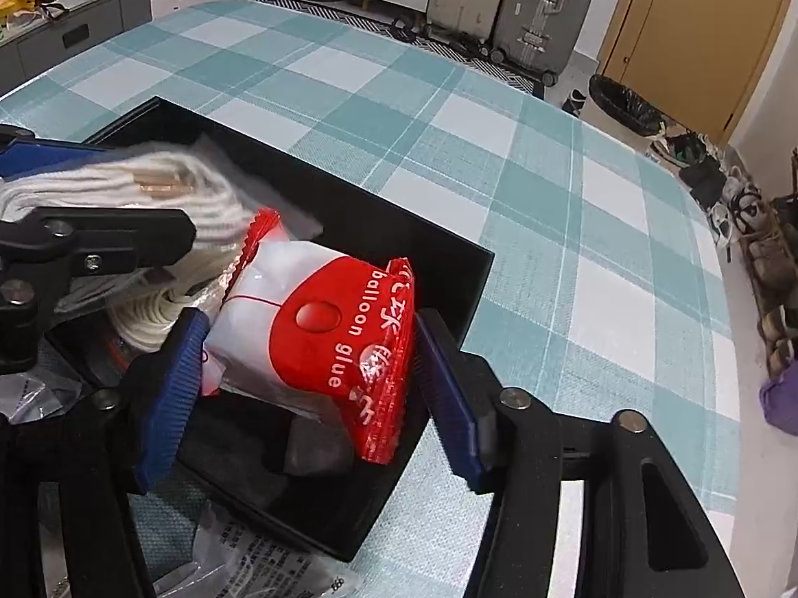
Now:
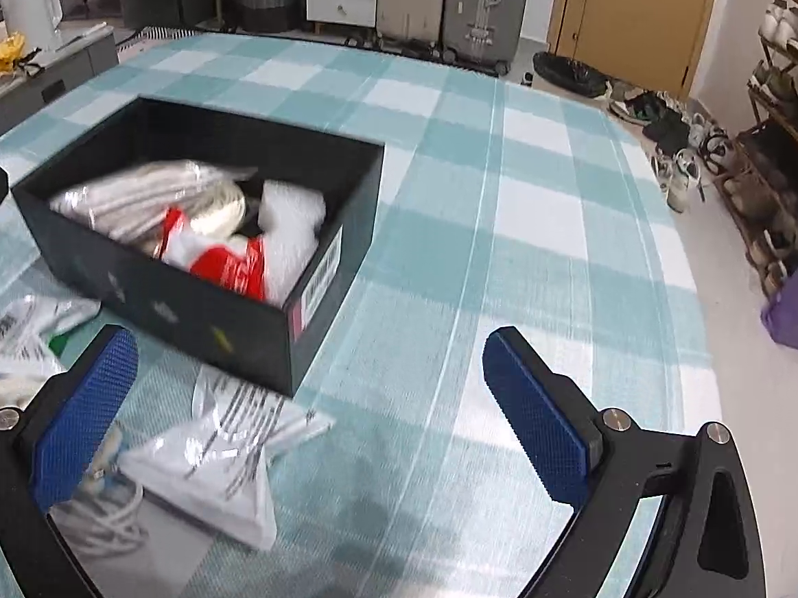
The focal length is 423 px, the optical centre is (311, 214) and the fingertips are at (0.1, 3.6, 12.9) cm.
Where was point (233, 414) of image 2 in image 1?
[245, 571]
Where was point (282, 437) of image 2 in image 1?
out of view
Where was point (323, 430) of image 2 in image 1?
[344, 595]
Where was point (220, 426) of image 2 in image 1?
[230, 584]
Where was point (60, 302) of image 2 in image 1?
[29, 383]
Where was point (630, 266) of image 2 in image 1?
[690, 386]
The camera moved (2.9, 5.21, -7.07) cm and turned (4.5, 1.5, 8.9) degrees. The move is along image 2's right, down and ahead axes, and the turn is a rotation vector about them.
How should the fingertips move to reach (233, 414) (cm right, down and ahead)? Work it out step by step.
Match in image 1: (245, 571)
Lens distortion: too large to triangulate
Estimated depth ~ 17.1 cm
Right of the camera ~ -3.5 cm
Down from the camera ~ 8.9 cm
Offset = (right, down, depth) - fingertips = (-3.5, 8.9, 17.1) - (0.1, 3.6, 12.9) = (-3.6, 5.3, 4.2) cm
Would closing now pinch that exact spot? no
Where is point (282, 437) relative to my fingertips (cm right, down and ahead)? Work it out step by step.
Match in image 1: out of view, so can't triangulate
Estimated depth ~ 16.1 cm
Right of the camera ~ -1.2 cm
Down from the camera ~ 9.5 cm
Offset = (right, down, depth) - fingertips = (-1.2, 9.5, 16.1) - (0.1, 3.6, 12.9) = (-1.3, 5.9, 3.2) cm
Would closing now pinch that exact spot? no
